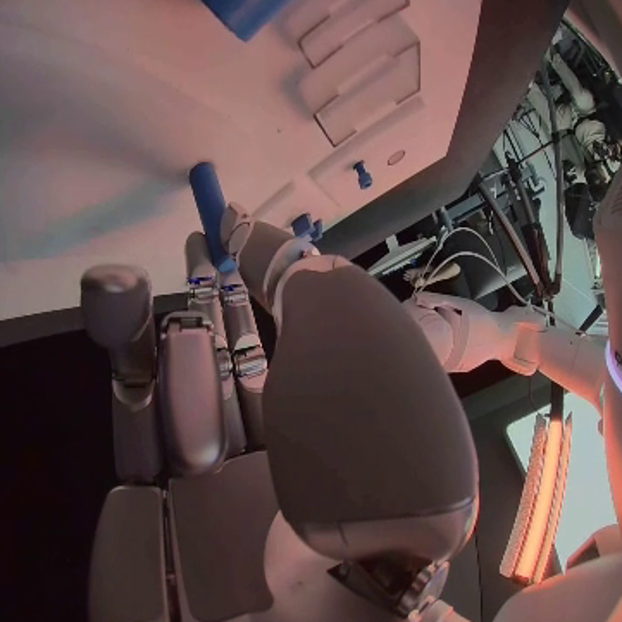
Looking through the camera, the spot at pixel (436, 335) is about 32.6 cm away.
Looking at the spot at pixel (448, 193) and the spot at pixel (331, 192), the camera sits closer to the spot at pixel (331, 192).
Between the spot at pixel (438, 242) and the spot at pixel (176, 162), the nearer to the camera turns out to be the spot at pixel (176, 162).
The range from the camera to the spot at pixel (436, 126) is 19.8 cm.
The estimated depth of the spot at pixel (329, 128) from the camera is 12.2 cm.
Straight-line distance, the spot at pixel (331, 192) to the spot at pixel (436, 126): 13.0 cm.
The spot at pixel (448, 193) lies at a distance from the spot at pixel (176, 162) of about 59.4 cm.
